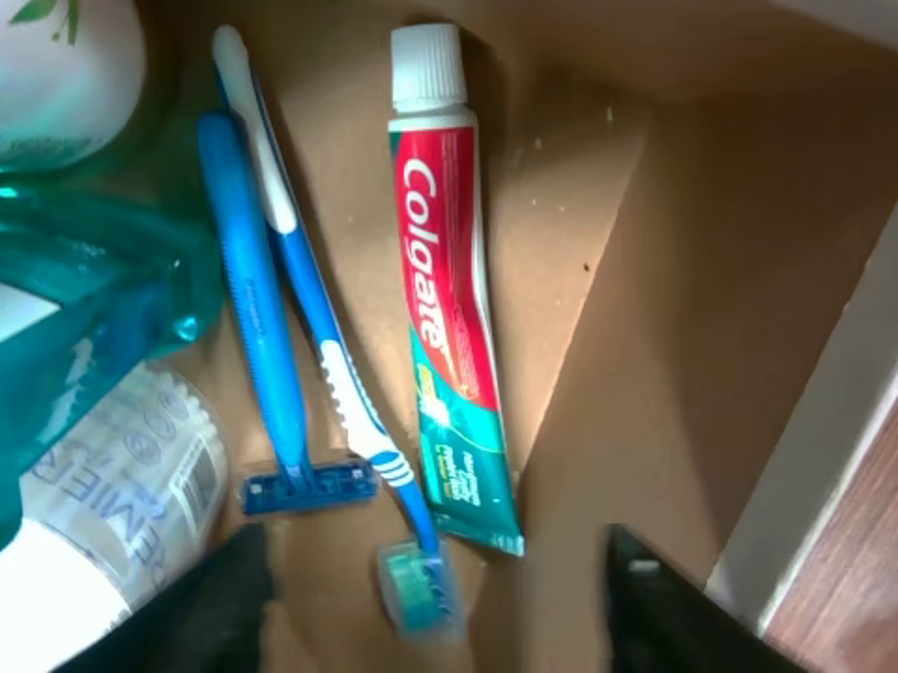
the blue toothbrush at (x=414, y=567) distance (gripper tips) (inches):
4.4
